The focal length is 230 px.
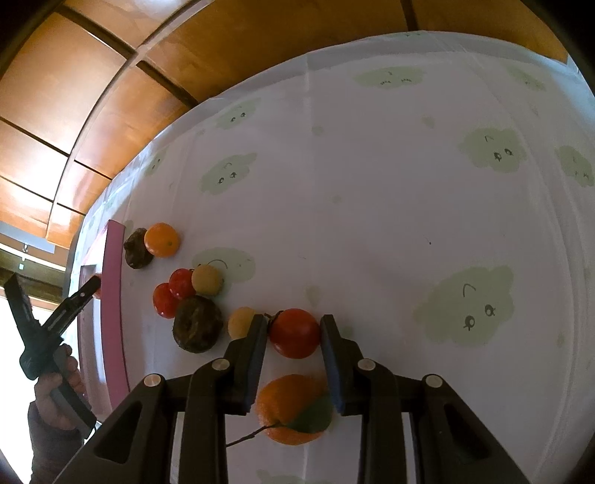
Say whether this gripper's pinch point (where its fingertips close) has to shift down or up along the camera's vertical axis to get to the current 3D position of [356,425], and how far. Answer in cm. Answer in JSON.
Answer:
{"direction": "down", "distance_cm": 5.8}

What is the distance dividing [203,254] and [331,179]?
120 mm

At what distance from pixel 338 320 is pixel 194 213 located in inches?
6.58

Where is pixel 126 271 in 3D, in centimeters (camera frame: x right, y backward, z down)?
(-22.3, -24.6, 1.5)

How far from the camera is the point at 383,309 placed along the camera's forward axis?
11.6 centimetres

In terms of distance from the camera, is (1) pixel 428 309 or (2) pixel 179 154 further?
(2) pixel 179 154

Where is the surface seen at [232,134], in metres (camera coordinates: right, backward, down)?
(-0.066, -0.217, -0.137)

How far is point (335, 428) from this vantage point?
0.106 meters

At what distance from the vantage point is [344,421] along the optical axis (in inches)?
4.16

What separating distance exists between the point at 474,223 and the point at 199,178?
24.6cm

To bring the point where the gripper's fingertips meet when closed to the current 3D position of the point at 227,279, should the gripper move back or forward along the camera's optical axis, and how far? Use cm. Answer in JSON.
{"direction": "forward", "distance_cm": 3.8}

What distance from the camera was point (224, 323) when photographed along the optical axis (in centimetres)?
15.8

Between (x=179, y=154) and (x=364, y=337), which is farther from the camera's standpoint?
(x=179, y=154)

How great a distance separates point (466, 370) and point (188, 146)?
35.5cm

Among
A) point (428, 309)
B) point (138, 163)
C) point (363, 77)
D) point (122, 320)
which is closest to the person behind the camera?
point (428, 309)

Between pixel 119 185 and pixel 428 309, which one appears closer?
pixel 428 309

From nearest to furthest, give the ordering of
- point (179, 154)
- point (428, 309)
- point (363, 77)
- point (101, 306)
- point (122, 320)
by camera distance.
1. point (428, 309)
2. point (363, 77)
3. point (101, 306)
4. point (122, 320)
5. point (179, 154)

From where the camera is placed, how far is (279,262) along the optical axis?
15.1cm

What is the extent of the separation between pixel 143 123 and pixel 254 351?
476 mm

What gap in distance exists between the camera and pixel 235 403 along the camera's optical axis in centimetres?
6.3

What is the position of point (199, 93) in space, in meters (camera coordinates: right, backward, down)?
(-0.158, -0.285, -0.280)

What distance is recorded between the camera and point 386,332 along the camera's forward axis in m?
0.112

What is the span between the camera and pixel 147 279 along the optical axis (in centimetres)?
21.7

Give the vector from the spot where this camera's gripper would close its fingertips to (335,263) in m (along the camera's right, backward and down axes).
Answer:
(0.024, -0.005, -0.035)

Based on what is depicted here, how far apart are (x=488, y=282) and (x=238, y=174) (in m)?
0.207

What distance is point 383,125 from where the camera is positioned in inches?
5.60

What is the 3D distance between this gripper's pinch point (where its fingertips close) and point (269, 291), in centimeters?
3.0
